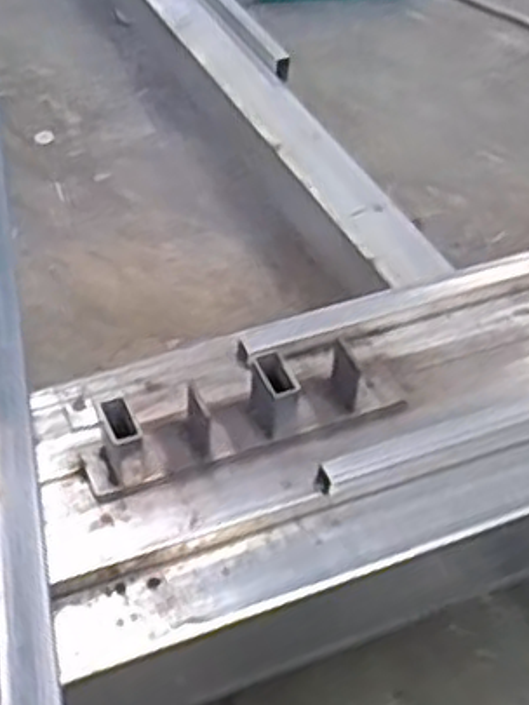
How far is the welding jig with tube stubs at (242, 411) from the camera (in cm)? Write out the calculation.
Endpoints: (83, 471), (387, 380)
Actual size ≈ 23.4 cm
Size in the image = √((387 − 83)² + (471 − 380)²) = 317 px
Focal length ≈ 1030 px
Distance = focal length × actual size ÷ size in the image = 1030 × 23.4 ÷ 317 = 76.0 cm
